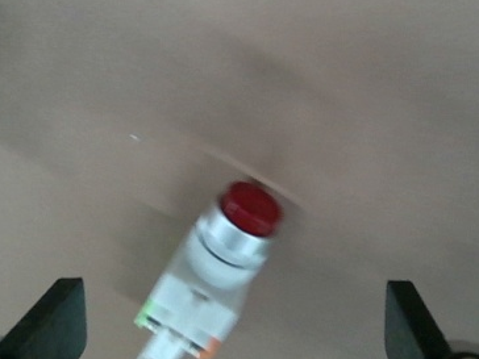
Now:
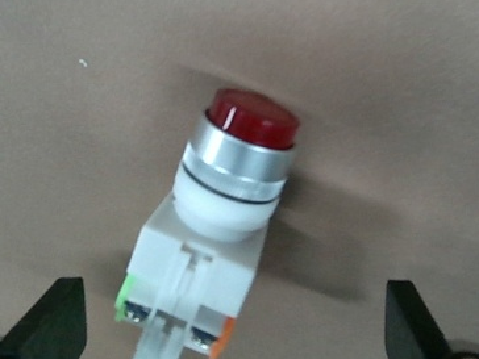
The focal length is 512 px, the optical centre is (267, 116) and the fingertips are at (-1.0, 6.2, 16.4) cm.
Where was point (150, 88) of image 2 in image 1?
[181, 163]
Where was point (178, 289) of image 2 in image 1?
[182, 315]
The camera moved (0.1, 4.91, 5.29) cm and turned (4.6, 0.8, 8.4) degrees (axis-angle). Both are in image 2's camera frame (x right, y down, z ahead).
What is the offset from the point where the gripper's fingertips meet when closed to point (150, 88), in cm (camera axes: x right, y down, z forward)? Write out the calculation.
Same point in image 1: (181, 163)
Lens distortion: small
Without the rotation = (181, 163) rotated by (-4.6, -0.8, -8.4) degrees = (184, 218)
Disparity in y = 218 - 88 = 130 px
Pixels from centre = 218 - 116 = 102 px
Depth = (focal length × move down - pixels from centre × move ahead) / disparity = (512 × 4.91 - 102 × 5.29) / 130 = (2513.92 - 539.58) / 130 = 1974.34 / 130 = 15.2 cm
Right of the camera = (x - centre x) × depth / focal length = (150 - 267) × 15.2 / 512 = -3.5 cm
Down from the camera = (y - centre y) × depth / focal length = (88 - 116) × 15.2 / 512 = -0.8 cm
Offset = (right, down, depth) - fingertips = (-3.5, -0.8, 15.2) - (-1.0, 6.2, 16.4) = (-2.5, -7.0, -1.2) cm
Between the fingers? no
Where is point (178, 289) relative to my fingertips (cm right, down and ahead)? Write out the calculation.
Same point in image 1: (182, 315)
Lens distortion: small
Without the rotation = (182, 315) rotated by (-4.6, -0.8, -8.4) degrees = (206, 376)
Disparity in y = 376 - 289 = 87 px
Pixels from centre = 376 - 116 = 260 px
Depth = (focal length × move down - pixels from centre × move ahead) / disparity = (512 × 4.91 - 260 × 5.29) / 87 = (2513.92 - 1375.4) / 87 = 1138.52 / 87 = 13.1 cm
Right of the camera = (x - centre x) × depth / focal length = (178 - 267) × 13.1 / 512 = -2.3 cm
Down from the camera = (y - centre y) × depth / focal length = (289 - 116) × 13.1 / 512 = 4.4 cm
Offset = (right, down, depth) - fingertips = (-2.3, 4.4, 13.1) - (-1.0, 6.2, 16.4) = (-1.3, -1.8, -3.3) cm
Between the fingers? no
